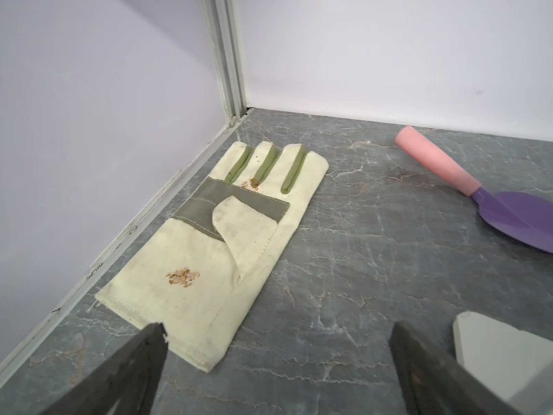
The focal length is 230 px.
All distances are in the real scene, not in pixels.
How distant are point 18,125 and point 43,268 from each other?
126 mm

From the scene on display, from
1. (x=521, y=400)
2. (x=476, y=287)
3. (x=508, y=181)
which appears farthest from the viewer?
(x=508, y=181)

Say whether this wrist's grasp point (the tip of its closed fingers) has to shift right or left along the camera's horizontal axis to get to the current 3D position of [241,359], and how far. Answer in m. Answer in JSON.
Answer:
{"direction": "left", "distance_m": 0.025}

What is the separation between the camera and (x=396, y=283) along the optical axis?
7.97 inches

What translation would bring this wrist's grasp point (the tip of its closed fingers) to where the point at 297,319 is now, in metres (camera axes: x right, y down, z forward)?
(0.018, 0.035, 0.092)

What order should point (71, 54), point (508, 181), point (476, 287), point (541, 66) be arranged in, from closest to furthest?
point (476, 287) → point (71, 54) → point (508, 181) → point (541, 66)

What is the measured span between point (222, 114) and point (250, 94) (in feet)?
0.236

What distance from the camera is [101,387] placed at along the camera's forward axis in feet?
0.208

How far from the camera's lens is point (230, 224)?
246 millimetres

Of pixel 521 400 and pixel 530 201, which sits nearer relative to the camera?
pixel 521 400

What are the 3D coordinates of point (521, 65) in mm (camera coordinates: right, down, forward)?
(328, -179, 314)

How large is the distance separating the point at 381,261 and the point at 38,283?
1.081ft

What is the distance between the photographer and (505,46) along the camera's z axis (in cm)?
30.9

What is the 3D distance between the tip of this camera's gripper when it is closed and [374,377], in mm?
110

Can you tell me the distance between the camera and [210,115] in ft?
1.397

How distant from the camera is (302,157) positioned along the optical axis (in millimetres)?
312

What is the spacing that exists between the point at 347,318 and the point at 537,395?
117 mm

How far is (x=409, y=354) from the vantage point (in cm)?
8.4

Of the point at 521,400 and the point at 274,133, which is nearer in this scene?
the point at 521,400

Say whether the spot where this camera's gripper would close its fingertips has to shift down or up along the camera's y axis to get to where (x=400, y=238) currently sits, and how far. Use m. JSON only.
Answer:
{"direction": "up", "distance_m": 0.021}

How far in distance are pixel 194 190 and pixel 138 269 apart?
0.110 m

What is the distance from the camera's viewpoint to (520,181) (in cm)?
27.4

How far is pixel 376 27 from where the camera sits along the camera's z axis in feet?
1.128

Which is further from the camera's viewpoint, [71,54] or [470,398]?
[71,54]

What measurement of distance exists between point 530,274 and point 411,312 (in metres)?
0.112

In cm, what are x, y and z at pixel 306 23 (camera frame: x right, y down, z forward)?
(4.8, -27.6, 37.1)

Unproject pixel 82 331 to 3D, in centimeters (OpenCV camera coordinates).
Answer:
(-16.2, 9.7, 19.2)
